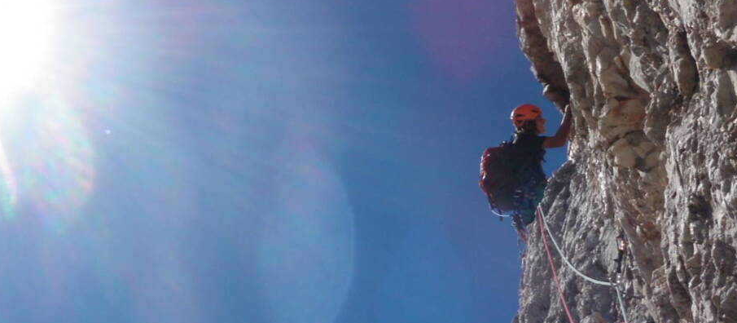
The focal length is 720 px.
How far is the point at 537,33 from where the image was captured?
9152 millimetres

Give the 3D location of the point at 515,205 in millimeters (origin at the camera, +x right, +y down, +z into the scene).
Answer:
(2660, 805, 13089)

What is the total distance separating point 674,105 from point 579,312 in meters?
5.43

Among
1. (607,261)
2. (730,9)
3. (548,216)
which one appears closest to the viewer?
(730,9)

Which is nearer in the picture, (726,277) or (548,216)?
(726,277)

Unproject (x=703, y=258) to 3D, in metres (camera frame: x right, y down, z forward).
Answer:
(2.34, 0.68, 5.26)

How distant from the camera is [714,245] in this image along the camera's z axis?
5054 mm

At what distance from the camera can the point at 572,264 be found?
1136 cm

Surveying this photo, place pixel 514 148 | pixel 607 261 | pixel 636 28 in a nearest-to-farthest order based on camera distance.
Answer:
pixel 636 28 → pixel 607 261 → pixel 514 148

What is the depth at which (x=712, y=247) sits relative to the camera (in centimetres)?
511

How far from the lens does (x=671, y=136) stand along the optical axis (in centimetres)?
563

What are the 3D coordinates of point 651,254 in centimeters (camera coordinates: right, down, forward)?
(267, 88, 703)

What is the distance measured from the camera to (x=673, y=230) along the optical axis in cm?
577

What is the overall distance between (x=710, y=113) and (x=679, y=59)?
493 millimetres

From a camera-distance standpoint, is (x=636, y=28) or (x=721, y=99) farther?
(x=636, y=28)

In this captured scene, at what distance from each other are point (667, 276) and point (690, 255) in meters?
0.61

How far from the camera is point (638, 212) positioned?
6828mm

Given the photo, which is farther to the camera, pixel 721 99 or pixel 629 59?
pixel 629 59

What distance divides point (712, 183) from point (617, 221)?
2775 millimetres

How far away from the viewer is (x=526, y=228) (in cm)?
1481

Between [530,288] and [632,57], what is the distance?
8491 millimetres

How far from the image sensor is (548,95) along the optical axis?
9178mm

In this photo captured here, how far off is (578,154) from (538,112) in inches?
53.3
